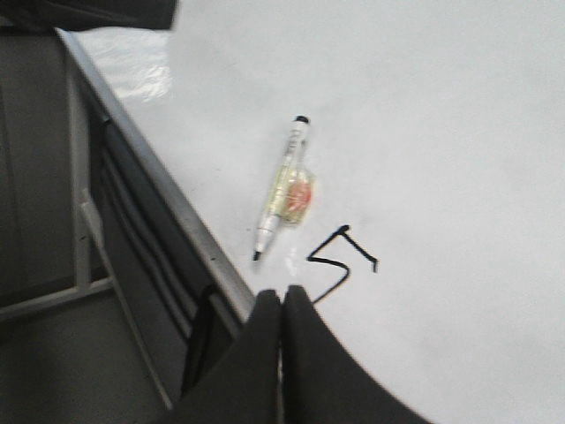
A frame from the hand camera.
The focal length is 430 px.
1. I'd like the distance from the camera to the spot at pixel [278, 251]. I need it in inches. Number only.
14.2
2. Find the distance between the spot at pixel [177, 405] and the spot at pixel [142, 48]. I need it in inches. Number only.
23.6
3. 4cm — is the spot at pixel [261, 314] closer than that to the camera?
no
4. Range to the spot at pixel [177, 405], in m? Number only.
0.066
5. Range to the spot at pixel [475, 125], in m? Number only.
0.321
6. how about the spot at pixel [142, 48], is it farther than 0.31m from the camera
yes
